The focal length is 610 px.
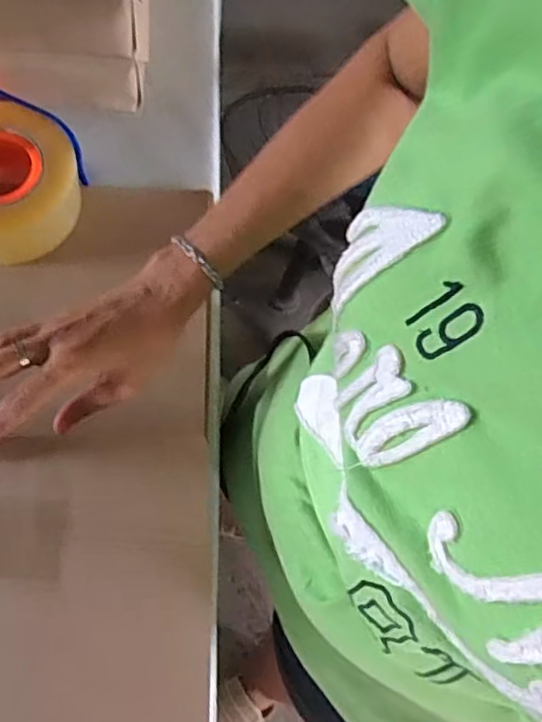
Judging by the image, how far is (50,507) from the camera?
0.366 metres

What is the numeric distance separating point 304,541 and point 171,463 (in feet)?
0.318

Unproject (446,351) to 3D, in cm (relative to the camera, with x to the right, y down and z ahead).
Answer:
(5.7, -0.4, 22.0)

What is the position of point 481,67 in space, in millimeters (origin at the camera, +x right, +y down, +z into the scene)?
(70, -102, 220)

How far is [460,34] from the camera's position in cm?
22.3

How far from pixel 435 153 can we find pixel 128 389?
0.831ft

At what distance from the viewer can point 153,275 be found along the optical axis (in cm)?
40.1

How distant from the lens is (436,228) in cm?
21.8

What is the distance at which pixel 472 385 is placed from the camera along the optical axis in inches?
8.64

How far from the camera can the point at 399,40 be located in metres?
0.369

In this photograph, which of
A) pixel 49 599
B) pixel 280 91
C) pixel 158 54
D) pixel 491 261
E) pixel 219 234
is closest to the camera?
pixel 491 261

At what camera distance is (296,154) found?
0.400 meters

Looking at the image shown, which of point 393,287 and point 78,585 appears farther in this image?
point 78,585

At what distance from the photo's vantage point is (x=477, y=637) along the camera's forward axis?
0.226 meters

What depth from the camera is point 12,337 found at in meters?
0.375

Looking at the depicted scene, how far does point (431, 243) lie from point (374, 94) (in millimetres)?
210

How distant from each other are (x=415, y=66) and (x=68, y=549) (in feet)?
1.161

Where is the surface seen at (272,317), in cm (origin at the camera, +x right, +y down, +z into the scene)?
(-0.8, -10.3, 140.4)

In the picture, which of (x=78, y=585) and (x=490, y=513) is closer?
(x=490, y=513)

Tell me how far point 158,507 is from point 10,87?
1.367 feet

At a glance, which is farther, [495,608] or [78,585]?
[78,585]

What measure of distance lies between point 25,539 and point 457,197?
11.94 inches

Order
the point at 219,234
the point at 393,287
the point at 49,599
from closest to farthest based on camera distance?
the point at 393,287, the point at 49,599, the point at 219,234
